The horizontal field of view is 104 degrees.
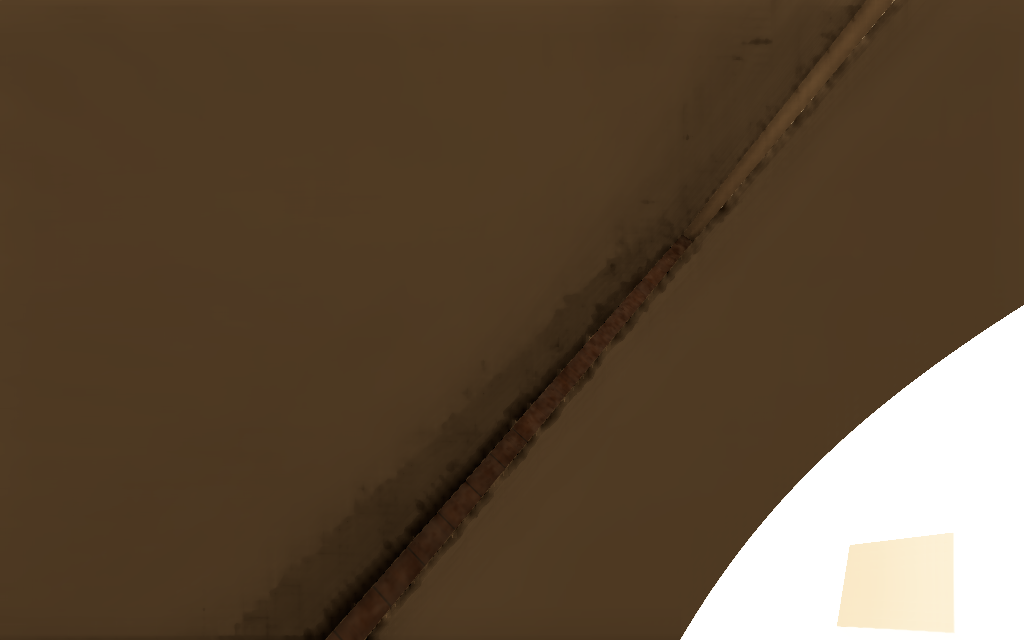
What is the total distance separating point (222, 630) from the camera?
0.259 meters

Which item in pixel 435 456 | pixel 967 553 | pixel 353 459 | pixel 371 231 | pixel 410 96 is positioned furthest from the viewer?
pixel 967 553

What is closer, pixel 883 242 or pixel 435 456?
pixel 883 242

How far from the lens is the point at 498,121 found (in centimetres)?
12.9

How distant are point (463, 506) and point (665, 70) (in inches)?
53.48

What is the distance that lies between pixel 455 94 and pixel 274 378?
100 mm

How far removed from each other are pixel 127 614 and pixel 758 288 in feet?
0.754

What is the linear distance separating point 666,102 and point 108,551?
34.4cm

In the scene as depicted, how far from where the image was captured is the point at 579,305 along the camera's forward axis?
2.119ft

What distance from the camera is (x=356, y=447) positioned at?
231 millimetres

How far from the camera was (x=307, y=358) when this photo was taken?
5.20 inches

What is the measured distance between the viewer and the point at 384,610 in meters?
1.126

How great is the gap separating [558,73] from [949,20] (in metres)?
0.100

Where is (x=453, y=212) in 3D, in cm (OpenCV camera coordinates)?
(-2.1, -3.9, 14.5)

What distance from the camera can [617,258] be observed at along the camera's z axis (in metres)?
0.635

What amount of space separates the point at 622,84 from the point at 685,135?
0.845ft

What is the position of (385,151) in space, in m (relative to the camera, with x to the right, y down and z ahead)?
(-0.031, -0.042, 0.099)

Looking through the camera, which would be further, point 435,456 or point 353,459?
point 435,456

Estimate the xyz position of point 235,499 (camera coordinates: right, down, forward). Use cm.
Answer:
(-10.8, 7.0, 15.7)

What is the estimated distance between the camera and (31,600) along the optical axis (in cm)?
10.5

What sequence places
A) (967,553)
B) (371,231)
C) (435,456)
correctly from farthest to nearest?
1. (967,553)
2. (435,456)
3. (371,231)

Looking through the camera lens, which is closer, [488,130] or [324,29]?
[324,29]

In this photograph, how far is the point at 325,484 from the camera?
231 millimetres
